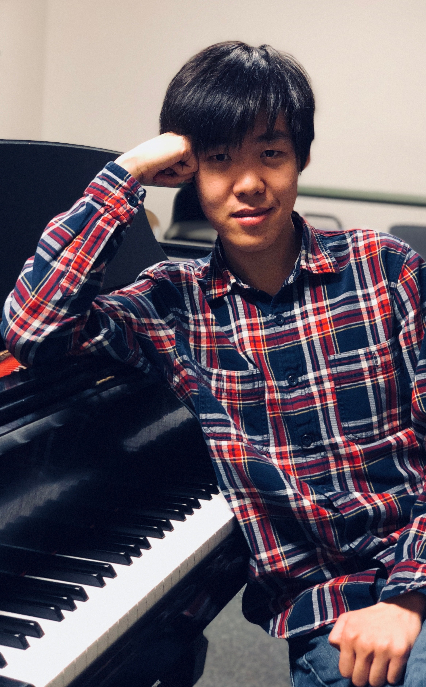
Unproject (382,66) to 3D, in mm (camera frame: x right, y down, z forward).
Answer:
(977, -1597, 3799)

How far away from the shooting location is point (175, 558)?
99 centimetres

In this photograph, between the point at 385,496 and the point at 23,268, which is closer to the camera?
the point at 385,496

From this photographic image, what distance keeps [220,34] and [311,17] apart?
23.2 inches

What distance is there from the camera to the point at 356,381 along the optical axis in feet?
3.63

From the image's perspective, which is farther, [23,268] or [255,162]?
[23,268]

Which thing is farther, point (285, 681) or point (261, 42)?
point (261, 42)

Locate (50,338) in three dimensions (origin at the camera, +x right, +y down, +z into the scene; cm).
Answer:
(-26, -1, 104)

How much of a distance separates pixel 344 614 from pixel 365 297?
1.63ft

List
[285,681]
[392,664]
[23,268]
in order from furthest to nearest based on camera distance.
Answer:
1. [285,681]
2. [23,268]
3. [392,664]

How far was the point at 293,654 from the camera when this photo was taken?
3.50 ft

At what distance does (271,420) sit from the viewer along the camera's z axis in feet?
3.65

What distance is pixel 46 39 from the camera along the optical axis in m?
4.57

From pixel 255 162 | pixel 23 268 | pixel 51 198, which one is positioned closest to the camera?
pixel 255 162

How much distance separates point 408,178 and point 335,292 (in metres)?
3.12

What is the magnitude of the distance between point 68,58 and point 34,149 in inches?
136

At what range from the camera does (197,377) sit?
1130mm

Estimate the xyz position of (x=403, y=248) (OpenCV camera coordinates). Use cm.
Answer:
(32, -16, 111)

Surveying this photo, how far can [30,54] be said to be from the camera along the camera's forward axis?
4422 millimetres

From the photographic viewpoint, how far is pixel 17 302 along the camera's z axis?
3.47ft

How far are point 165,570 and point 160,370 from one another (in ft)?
1.16

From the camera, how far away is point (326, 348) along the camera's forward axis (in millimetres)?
1118

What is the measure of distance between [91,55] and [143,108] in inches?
22.1
